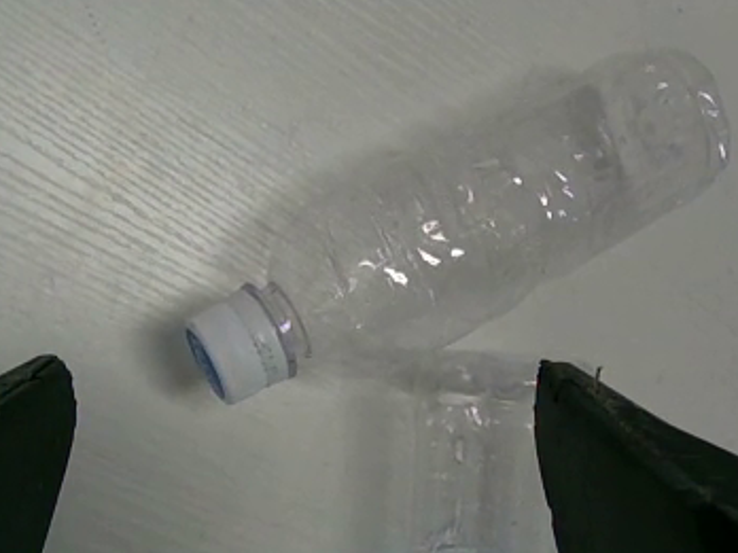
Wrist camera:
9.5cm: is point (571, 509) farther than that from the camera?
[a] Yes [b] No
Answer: [a] Yes
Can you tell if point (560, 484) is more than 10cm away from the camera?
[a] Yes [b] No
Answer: [a] Yes
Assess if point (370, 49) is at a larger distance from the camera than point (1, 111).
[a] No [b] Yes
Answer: [b] Yes
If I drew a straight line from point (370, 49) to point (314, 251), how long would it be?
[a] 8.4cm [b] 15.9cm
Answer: [a] 8.4cm
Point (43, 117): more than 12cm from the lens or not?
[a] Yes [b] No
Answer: [a] Yes
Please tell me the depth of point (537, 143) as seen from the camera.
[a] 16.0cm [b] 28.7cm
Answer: [b] 28.7cm
